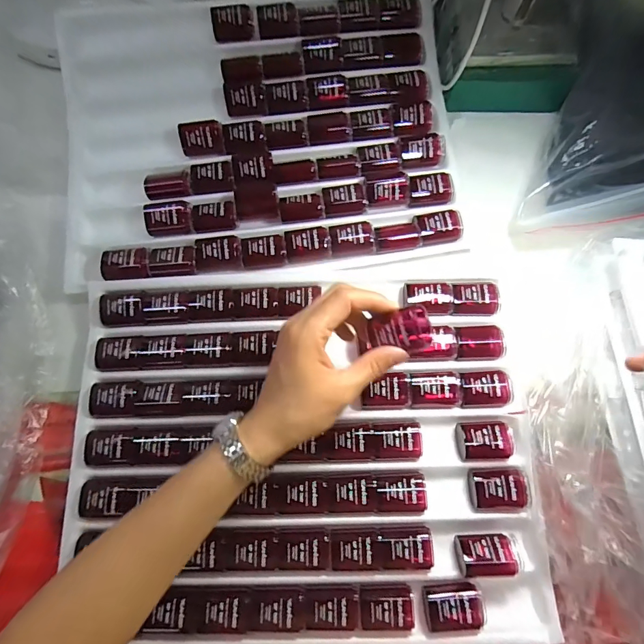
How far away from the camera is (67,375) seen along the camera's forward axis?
0.370 meters

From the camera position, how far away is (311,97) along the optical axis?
1.402 feet

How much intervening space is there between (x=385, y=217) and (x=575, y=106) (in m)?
0.214

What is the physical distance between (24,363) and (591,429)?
47.2 centimetres

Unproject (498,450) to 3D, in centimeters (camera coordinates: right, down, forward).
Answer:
(14.7, 10.8, 32.8)

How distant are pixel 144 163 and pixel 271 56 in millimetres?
175

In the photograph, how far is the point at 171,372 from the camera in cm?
35.2

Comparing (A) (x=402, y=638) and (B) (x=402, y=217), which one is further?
(B) (x=402, y=217)

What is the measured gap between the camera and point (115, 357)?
356 millimetres

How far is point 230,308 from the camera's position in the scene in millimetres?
366

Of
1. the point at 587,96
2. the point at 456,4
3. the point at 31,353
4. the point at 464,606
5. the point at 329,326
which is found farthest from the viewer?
the point at 456,4

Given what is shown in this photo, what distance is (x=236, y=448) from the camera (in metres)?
0.251

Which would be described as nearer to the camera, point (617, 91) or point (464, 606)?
point (464, 606)

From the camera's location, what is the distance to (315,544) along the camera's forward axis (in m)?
0.310

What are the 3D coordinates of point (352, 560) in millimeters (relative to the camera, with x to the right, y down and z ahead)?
(24, 189, 307)

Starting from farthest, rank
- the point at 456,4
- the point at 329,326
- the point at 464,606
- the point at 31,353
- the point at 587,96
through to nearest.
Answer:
the point at 456,4
the point at 587,96
the point at 31,353
the point at 464,606
the point at 329,326

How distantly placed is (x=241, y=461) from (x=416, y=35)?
463 millimetres

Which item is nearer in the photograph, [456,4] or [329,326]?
[329,326]

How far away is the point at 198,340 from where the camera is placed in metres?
0.357

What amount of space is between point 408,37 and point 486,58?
0.285 feet

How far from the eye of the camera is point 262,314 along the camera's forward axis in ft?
1.193

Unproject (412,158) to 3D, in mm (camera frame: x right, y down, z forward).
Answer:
(92, -165, 411)

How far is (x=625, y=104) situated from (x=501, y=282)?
0.190 meters
